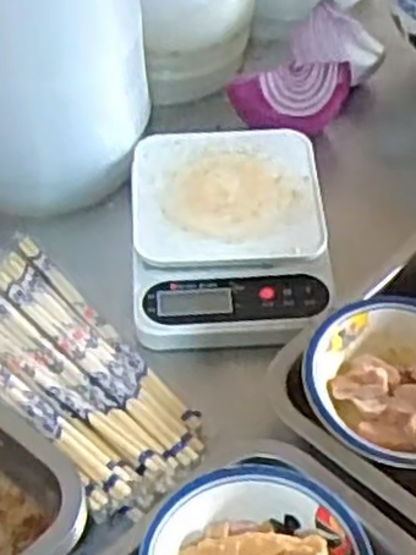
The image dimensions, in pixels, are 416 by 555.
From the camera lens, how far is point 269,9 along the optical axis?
0.871 m

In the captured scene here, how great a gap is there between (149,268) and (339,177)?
21.6cm

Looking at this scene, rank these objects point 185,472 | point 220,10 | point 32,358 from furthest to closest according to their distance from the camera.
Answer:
point 220,10, point 32,358, point 185,472

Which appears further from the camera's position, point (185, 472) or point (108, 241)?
point (108, 241)

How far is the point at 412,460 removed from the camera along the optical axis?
1.686 feet

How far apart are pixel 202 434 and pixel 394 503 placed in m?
0.136

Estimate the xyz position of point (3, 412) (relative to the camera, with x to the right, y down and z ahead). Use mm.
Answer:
(-127, 83, 528)

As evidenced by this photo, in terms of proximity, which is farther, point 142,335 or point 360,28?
point 360,28

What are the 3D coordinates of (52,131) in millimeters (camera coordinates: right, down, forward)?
(-119, -108, 684)

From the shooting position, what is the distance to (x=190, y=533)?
492 millimetres

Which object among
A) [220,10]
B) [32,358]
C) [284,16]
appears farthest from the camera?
[284,16]

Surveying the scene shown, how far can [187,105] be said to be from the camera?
0.794 m

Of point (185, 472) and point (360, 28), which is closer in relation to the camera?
point (185, 472)

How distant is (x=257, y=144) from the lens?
0.707 metres

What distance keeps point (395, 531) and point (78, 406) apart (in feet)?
0.704

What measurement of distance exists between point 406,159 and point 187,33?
21.6cm

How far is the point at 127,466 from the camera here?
527mm

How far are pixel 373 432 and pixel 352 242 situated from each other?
0.609ft

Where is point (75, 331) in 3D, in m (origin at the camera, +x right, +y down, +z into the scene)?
(-0.093, 0.038, 0.605)

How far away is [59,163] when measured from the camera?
0.696m

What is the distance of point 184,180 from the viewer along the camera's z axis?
2.237 feet

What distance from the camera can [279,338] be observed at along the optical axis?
2.031 feet

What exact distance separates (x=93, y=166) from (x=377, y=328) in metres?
0.264
